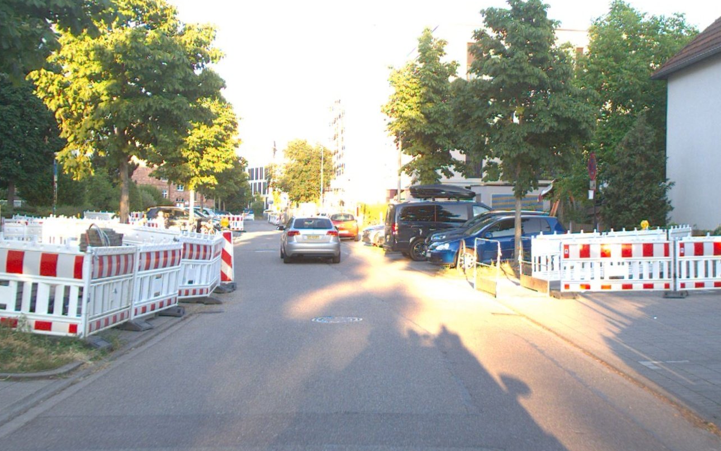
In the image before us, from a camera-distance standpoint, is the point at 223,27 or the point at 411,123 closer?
the point at 223,27

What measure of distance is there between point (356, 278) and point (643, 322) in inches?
371

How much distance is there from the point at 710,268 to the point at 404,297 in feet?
25.4

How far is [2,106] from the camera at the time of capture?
3965cm

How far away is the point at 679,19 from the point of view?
111 feet

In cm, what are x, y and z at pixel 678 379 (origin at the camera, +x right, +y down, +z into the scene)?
(312, 144, 879)

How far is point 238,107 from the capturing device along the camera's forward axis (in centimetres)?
4613

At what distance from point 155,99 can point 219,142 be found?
23687 mm

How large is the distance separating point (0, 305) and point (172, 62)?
10571mm

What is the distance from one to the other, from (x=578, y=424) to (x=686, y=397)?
1.73 m

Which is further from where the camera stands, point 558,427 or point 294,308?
point 294,308

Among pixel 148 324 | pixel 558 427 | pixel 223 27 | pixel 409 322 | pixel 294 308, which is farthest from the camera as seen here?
pixel 223 27

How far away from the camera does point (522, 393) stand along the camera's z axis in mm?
8126

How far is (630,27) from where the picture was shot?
32019mm

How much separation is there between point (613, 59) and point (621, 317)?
63.8 ft

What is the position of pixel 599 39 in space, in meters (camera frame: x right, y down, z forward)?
(9.01, -6.68, 33.70)

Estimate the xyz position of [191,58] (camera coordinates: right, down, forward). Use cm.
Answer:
(-421, -398, 2263)

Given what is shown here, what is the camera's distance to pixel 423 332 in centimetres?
1218

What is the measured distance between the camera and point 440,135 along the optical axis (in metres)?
34.3

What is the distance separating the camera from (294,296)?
17.4 m

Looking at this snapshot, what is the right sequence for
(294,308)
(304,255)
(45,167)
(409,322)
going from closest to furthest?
(409,322) → (294,308) → (304,255) → (45,167)

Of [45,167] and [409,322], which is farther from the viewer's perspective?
[45,167]

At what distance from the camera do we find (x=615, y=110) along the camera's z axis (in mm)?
37060
